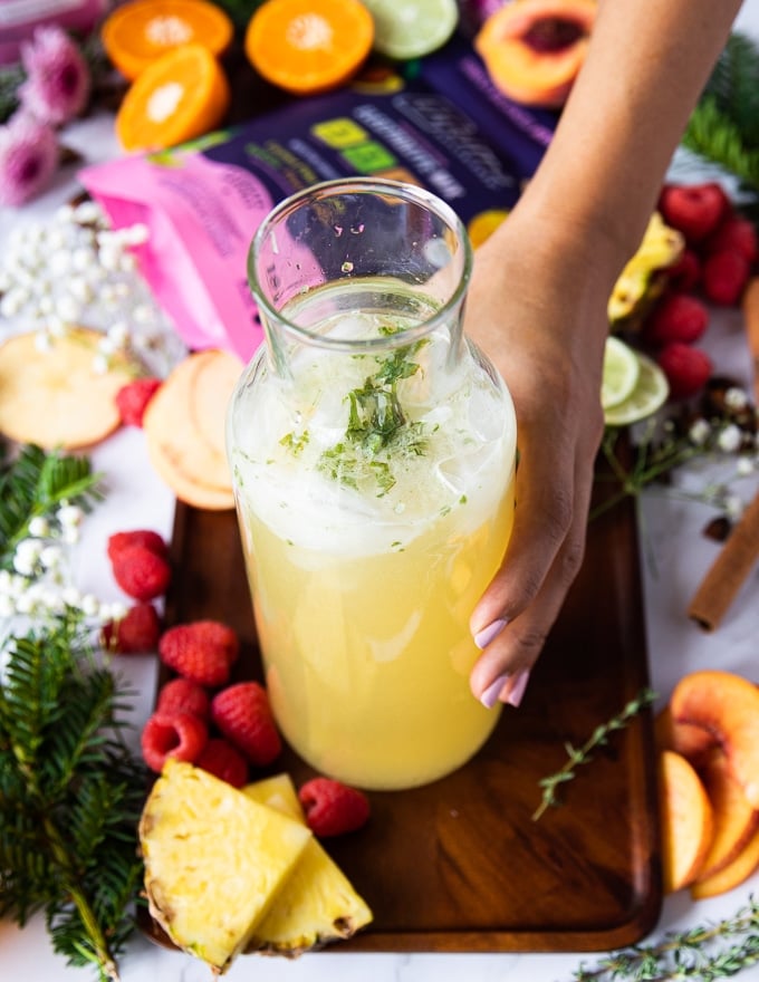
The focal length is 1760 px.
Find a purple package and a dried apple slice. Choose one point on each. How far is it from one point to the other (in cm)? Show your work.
Purple package: at (284, 163), depth ~ 78.0 cm
Dried apple slice: at (194, 429), depth ~ 72.1 cm
Gap across the image ~ 12.4 cm
Depth gap = 78.0 - 72.1 = 5.9 cm
Straight-line distance = sqrt(gap across the image**2 + depth gap**2) = sqrt(12.4**2 + 5.9**2) = 13.7 cm
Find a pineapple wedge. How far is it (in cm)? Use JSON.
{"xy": [213, 860], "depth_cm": 58.6}
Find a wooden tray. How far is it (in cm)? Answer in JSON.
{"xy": [492, 801], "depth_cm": 63.3}
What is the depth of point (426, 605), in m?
0.558
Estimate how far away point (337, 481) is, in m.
0.522
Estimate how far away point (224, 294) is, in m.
0.741
